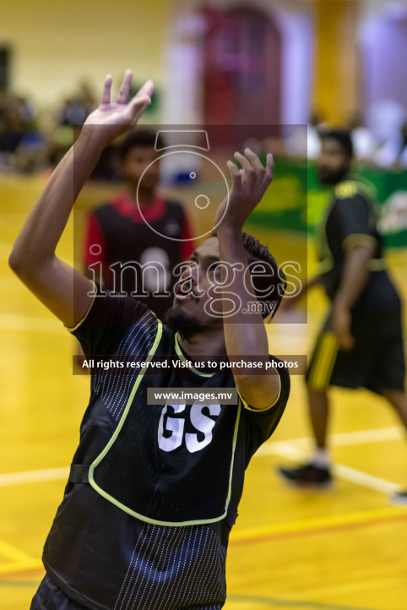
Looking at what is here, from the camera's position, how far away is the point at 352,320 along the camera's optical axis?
6.35 metres

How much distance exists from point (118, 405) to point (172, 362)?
15cm

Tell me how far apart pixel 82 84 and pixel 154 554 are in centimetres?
2167

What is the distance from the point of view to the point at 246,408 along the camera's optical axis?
8.28 ft

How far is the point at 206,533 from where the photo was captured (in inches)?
101

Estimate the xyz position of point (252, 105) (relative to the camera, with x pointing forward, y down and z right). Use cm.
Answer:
(2638, -447, 111)

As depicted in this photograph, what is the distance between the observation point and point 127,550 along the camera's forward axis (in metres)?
2.51

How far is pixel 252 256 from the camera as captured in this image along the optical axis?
238 cm

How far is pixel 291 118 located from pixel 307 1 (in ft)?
8.19

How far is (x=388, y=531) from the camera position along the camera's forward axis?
5975 mm

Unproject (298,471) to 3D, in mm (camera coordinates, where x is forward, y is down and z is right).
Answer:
(6651, 926, 531)

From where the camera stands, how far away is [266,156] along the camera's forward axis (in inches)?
90.1

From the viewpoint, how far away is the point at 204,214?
3.08 meters

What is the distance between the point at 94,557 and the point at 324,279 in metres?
4.04

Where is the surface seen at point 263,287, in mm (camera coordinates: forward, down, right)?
(2416, -35, 123)

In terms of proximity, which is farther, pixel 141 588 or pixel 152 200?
pixel 152 200

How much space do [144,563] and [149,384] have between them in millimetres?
374

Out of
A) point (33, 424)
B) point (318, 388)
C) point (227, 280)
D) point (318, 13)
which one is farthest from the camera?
point (318, 13)

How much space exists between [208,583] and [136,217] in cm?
319

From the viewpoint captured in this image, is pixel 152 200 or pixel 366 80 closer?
pixel 152 200

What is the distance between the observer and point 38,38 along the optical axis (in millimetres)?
28564

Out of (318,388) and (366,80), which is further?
(366,80)

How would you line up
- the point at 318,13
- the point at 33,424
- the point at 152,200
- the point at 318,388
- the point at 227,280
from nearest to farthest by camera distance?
1. the point at 227,280
2. the point at 152,200
3. the point at 318,388
4. the point at 33,424
5. the point at 318,13
